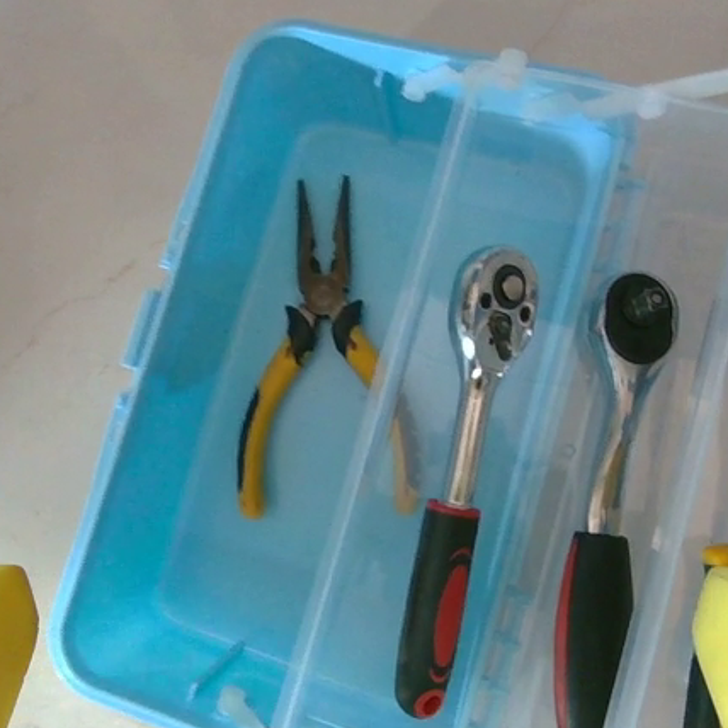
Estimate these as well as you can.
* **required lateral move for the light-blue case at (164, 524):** Left
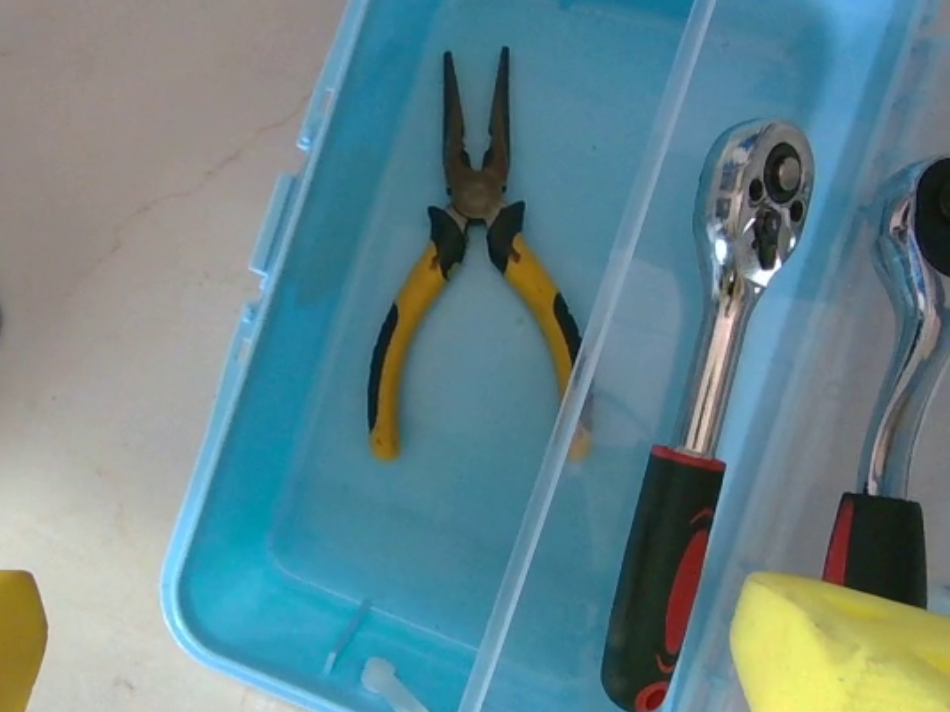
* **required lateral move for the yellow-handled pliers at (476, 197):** Right
